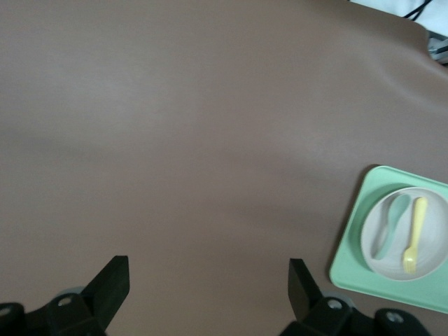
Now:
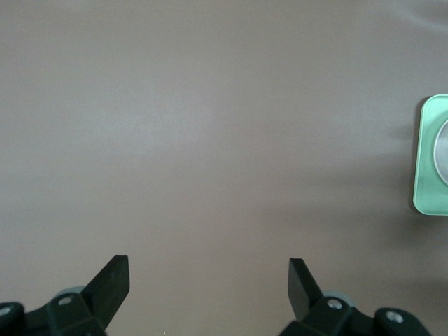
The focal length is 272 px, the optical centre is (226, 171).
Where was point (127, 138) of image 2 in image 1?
[8, 118]
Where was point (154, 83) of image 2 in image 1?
[60, 57]
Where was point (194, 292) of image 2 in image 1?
hidden
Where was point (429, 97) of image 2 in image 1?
[376, 165]
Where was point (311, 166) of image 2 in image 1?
[232, 208]
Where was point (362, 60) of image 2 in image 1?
[320, 103]
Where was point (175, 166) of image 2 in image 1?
[67, 169]
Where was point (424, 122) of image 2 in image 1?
[364, 191]
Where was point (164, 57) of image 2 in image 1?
[80, 27]
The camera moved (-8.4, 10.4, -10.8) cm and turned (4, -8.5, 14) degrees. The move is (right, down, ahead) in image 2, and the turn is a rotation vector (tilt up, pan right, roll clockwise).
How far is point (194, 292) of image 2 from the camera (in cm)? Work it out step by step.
Match in image 1: hidden, so can't triangulate
Estimated depth ≈ 65.5 cm
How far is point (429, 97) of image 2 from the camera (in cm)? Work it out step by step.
Match in image 1: (376, 165)
Lens distortion: small
Corrected for the turn = (376, 165) rotated by (-4, 8.5, -14) degrees = (428, 139)
Parallax in y = 139 − 97 = 42 px
Pixels from centre = 139 − 171 = -32 px
Depth = (focal length × move down − pixels from centre × move ahead) / parallax = (272 × 10.4 − (-32) × (-10.8)) / 42 = (2828.8 − 345.6) / 42 = 2483.2 / 42 = 59.1 cm
